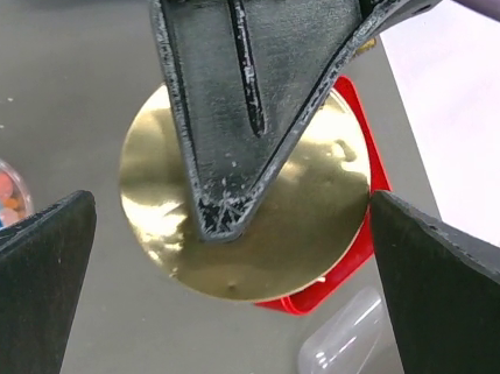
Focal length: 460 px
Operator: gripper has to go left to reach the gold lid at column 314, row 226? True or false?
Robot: false
